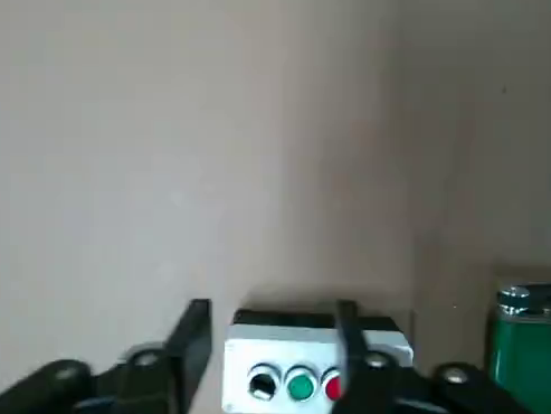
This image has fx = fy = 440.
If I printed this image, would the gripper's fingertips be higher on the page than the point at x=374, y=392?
Yes.
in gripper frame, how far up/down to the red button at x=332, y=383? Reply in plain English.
The up/down offset of the red button at x=332, y=383 from the tool axis, in the end effector's frame, is 157 mm down.
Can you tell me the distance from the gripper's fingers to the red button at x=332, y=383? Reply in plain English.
Measured from the fingertips, the red button at x=332, y=383 is 263 mm away.
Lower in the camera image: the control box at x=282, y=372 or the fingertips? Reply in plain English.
In the camera image, the control box at x=282, y=372 appears lower than the fingertips.
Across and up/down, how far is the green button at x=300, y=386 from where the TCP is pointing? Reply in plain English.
Aiming the tool tip at the green button at x=300, y=386 without moving forward requires 6 mm to the right and 160 mm down.
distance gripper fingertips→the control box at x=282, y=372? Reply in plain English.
Measured from the fingertips, the control box is 263 mm away.
